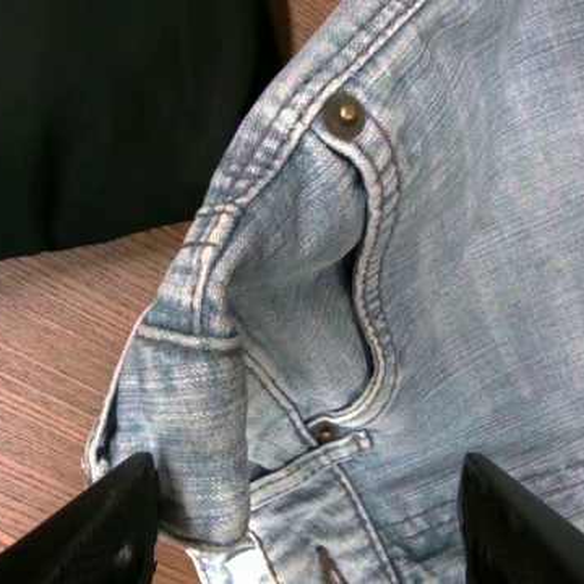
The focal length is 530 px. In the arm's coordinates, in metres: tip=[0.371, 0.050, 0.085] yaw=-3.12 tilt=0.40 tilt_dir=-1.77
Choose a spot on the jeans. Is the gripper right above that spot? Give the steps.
Jeans: pixel (502, 268)
Where the gripper would land: (291, 392)
Error right in the image ~ 0.070 m
Error up in the image ~ 0.038 m
Image right, in the arm's axes = (cos(yaw), sin(yaw)) = (cos(-3.12), sin(-3.12)) = (-1.000, -0.022)
Image up, in the arm's axes = (-sin(yaw), cos(yaw)) = (0.022, -1.000)
Move = error right * image right + error up * image up = 0.070 * (-1.000, -0.022) + 0.038 * (0.022, -1.000) = (-0.069, -0.040) m
New position = tip + move = (0.371, 0.050) + (-0.069, -0.040) = (0.302, 0.010) m
Length of the move = sqrt((-0.069)**2 + (-0.040)**2) = 0.080 m
Lined up (within 0.02 m)? 0.080 >= 0.02, so no
